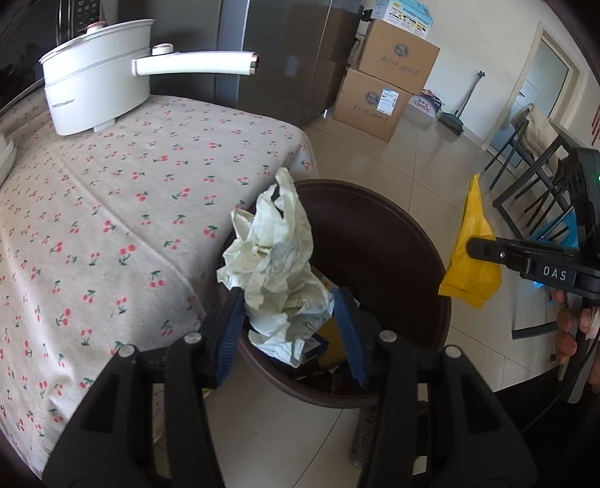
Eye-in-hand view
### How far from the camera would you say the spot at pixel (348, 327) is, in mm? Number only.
85

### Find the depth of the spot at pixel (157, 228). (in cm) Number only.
16.7

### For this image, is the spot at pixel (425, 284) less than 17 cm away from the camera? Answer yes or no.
no

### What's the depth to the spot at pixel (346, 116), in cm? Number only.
104.1

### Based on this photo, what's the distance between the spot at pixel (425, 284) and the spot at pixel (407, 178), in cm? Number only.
77.5

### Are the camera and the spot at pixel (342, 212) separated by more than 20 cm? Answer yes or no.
yes

